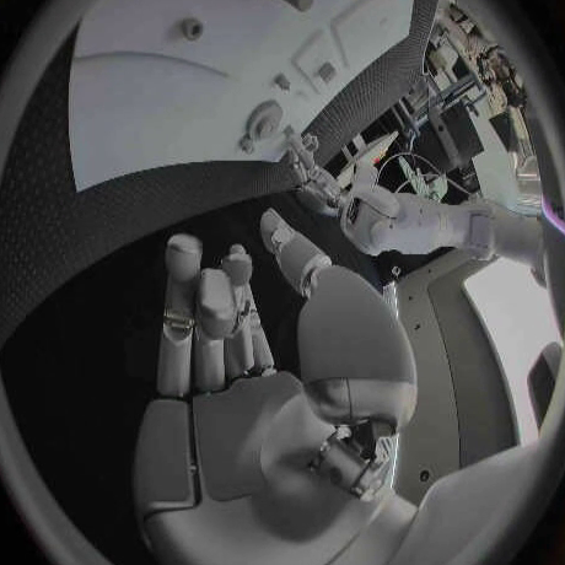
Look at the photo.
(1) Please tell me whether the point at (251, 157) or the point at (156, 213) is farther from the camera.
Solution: the point at (251, 157)
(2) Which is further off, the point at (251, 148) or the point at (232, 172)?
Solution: the point at (232, 172)
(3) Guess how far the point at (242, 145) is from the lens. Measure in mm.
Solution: 217 mm
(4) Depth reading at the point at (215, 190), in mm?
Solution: 299 mm
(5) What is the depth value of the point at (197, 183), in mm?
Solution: 236 mm
